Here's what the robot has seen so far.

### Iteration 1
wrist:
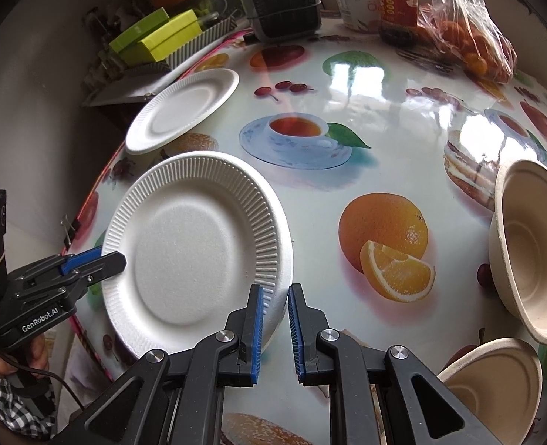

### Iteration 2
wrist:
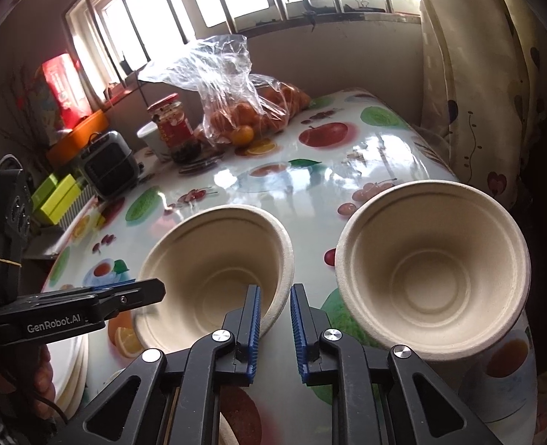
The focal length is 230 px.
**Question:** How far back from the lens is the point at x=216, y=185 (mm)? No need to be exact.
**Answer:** 316 millimetres

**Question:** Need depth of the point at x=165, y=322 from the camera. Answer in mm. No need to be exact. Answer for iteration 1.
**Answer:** 145 millimetres

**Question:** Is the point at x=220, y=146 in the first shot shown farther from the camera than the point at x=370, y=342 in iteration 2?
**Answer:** yes

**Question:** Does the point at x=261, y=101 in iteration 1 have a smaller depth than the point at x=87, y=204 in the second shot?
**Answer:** yes

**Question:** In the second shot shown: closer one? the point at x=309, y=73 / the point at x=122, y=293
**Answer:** the point at x=122, y=293

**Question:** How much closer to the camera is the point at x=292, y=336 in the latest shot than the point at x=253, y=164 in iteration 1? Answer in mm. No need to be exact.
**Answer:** 44 millimetres

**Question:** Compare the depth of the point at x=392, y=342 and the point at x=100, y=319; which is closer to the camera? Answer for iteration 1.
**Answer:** the point at x=392, y=342

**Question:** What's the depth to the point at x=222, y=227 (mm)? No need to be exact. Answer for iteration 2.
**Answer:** 185 millimetres

